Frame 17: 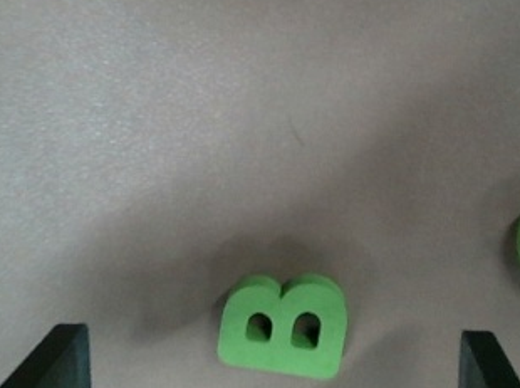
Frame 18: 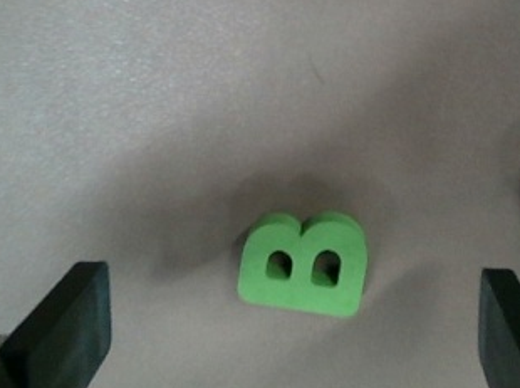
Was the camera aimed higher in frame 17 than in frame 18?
yes
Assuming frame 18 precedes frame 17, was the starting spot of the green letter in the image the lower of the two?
no
